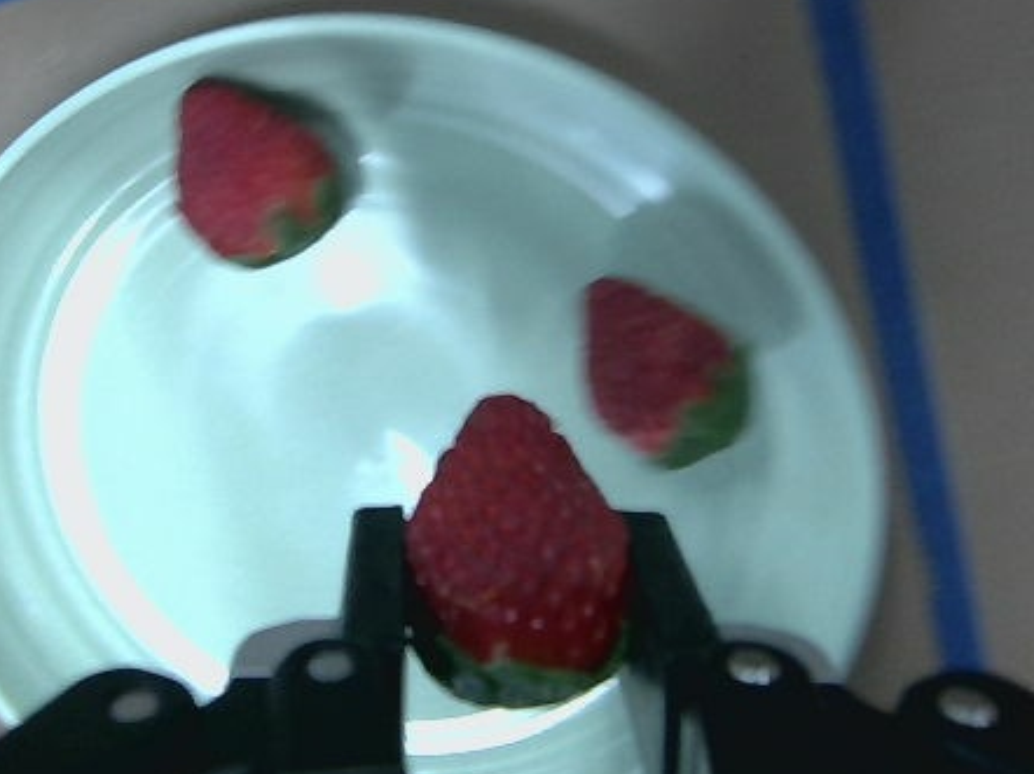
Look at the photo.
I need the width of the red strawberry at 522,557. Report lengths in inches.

Roughly 1.1 in.

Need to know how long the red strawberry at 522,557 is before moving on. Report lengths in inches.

Estimated 1.7 in.

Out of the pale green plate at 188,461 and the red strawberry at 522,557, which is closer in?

The red strawberry is closest.

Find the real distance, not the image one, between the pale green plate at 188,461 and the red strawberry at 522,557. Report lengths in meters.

That's roughly 0.127 m.

